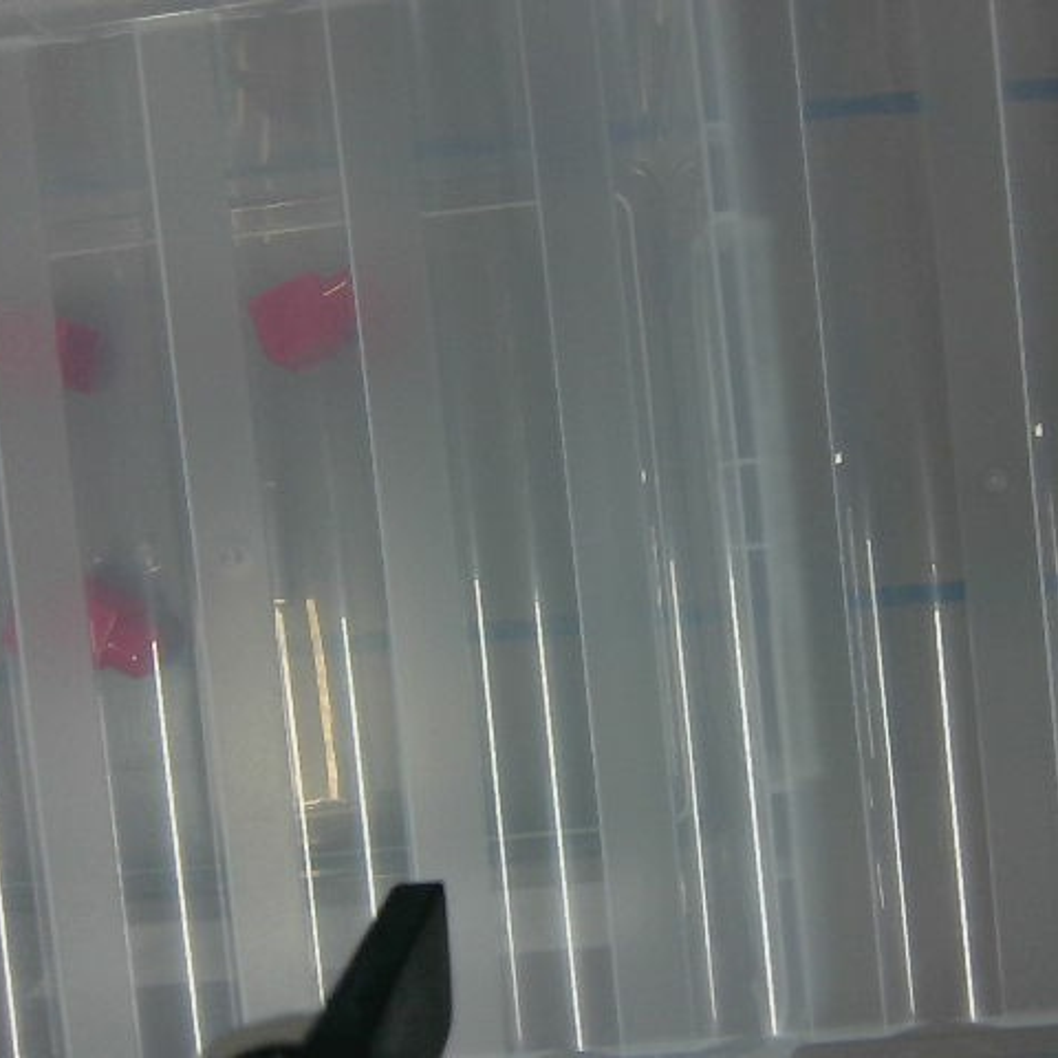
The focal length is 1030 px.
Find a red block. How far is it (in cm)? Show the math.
Location: (307, 318)
Edge pixels: (259, 336), (353, 304)
Size in pixels = √((353 − 259)² + (336 − 304)²) = 99 px
True size ≈ 4.9 cm
Depth = focal length × true size ÷ size in pixels = 1030 × 4.9 ÷ 99 = 51.0 cm
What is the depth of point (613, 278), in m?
0.502
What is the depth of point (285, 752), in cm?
51.1
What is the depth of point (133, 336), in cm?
50.5
